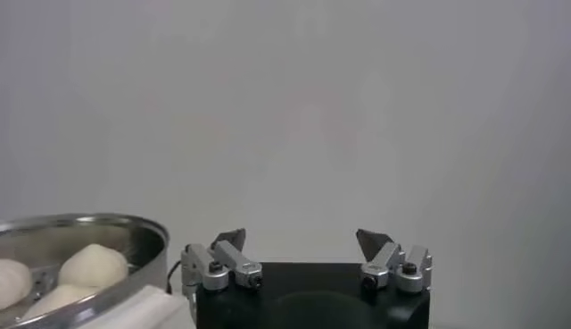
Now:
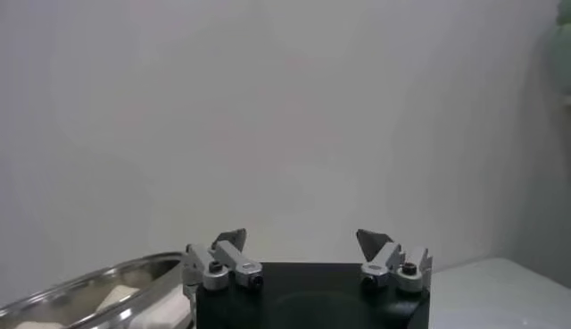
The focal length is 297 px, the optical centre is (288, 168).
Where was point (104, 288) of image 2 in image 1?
[77, 233]
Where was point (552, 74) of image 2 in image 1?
out of view
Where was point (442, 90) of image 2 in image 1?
[546, 134]
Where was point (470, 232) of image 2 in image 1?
[503, 308]
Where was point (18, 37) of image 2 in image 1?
out of view
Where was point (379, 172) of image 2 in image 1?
[423, 205]
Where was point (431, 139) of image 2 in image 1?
[503, 189]
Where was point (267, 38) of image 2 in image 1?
[348, 0]
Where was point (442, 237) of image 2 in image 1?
[466, 300]
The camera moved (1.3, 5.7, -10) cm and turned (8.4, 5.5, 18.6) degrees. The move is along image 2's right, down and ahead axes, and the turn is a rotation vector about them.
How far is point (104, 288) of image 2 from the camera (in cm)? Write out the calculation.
Match in image 1: (77, 233)
Lens distortion: small
Corrected for the turn = (77, 233) rotated by (-8.4, -5.5, -18.6) degrees = (60, 367)
Parallax in y = 367 - 288 = 79 px
Pixels from centre = 367 - 168 = 199 px
Depth = (focal length * move down - pixels from centre * move ahead) / parallax = (297 * 5.7 - 199 * (-10)) / 79 = (1692.9 - (-1990)) / 79 = 3682.9 / 79 = 46.6 cm
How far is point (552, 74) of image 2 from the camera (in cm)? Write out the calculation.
Match in image 1: out of view, so can't triangulate
Depth by eye ~ 57.8 cm
